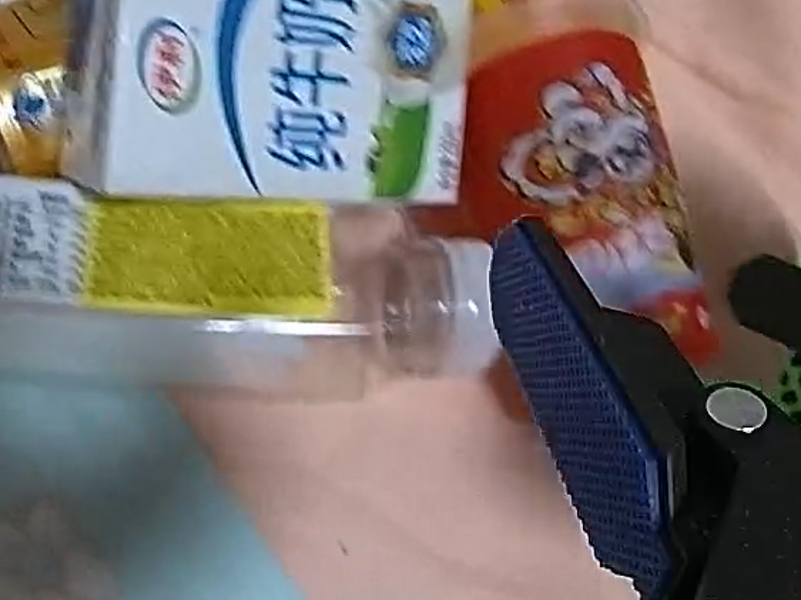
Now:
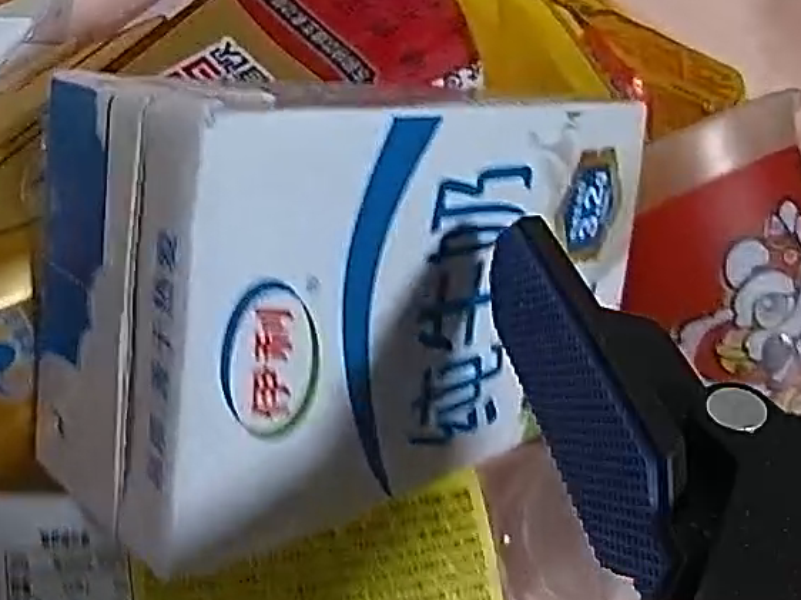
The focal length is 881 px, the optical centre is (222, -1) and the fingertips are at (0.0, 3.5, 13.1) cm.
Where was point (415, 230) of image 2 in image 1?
[267, 20]
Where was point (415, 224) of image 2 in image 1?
[266, 16]
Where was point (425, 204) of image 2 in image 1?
[272, 4]
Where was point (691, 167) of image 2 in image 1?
[520, 32]
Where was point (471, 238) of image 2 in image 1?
[308, 33]
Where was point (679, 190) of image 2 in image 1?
[509, 47]
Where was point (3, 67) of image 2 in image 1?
out of view
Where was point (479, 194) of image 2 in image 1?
[312, 7]
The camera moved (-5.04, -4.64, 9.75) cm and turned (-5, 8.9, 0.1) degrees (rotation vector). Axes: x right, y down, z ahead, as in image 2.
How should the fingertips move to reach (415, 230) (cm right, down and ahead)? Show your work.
Same point in image 1: (267, 20)
Lens distortion: small
Corrected for the turn = (267, 20) rotated by (5, -8.9, -0.1) degrees = (130, -57)
Parallax in y = -57 − 230 = -287 px
Pixels from centre = -57 − (-1) = -56 px
Depth = (focal length × move down − pixels from centre × move ahead) / parallax = (881 × (-4.64) − (-56) × 9.75) / (-287) = (-4087.84 − (-546)) / (-287) = -3541.84 / (-287) = 12.3 cm
Right of the camera ≈ 2.8 cm
Down from the camera ≈ 3.4 cm
From the fingertips = (right, down, depth) − fingertips = (2.8, 3.4, 12.3) − (0.0, 3.5, 13.1) = (2.8, -0.1, -0.8) cm
Is that point where the fingertips would close? maybe
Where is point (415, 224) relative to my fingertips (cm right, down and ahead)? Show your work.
Same point in image 1: (266, 16)
Lens distortion: small
Corrected for the turn = (266, 16) rotated by (5, -8.9, -0.1) degrees = (129, -61)
Parallax in x = 129 − 415 = -286 px
Pixels from centre = 129 − 222 = -93 px
Depth = (focal length × move right − pixels from centre × move ahead) / parallax = (881 × (-5.04) − (-93) × 9.75) / (-286) = (-4440.24 − (-906.75)) / (-286) = -3533.49 / (-286) = 12.4 cm
Right of the camera ≈ 2.8 cm
Down from the camera ≈ 3.3 cm
From the fingertips = (right, down, depth) − fingertips = (2.8, 3.3, 12.4) − (0.0, 3.5, 13.1) = (2.8, -0.2, -0.7) cm
Is that point where the fingertips would close? maybe
